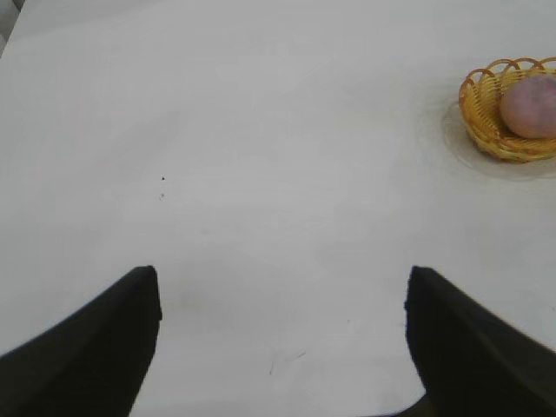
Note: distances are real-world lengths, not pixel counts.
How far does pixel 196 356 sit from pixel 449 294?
269mm

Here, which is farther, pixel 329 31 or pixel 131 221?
pixel 329 31

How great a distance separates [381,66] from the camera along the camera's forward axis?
1.713 feet

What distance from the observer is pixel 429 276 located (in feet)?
0.37

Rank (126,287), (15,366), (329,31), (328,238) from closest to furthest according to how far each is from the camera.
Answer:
(15,366) < (126,287) < (328,238) < (329,31)

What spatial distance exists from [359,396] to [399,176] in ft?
0.67

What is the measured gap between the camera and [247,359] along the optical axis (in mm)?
332

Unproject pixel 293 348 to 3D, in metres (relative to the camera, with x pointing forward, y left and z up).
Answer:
(0.337, -0.007, -0.114)

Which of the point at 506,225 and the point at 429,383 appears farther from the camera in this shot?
the point at 506,225

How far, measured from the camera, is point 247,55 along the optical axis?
53.0 centimetres

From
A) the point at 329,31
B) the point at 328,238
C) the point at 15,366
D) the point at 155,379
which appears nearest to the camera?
the point at 15,366

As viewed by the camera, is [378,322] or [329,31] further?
[329,31]

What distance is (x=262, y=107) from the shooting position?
48.1 centimetres

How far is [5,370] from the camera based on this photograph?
2.85 inches

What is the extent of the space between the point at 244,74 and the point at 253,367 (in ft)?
1.05

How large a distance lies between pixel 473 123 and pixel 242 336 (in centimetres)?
28.8

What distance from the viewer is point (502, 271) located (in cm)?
37.5

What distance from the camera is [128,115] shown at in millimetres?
471

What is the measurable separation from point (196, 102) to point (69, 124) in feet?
0.43

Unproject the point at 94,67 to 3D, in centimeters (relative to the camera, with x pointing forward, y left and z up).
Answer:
(51.3, 21.5, 14.7)

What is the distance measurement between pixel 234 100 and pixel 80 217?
0.20 meters

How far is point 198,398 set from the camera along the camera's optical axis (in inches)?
12.48

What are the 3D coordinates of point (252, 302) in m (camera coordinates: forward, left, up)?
(0.357, 0.025, -0.084)
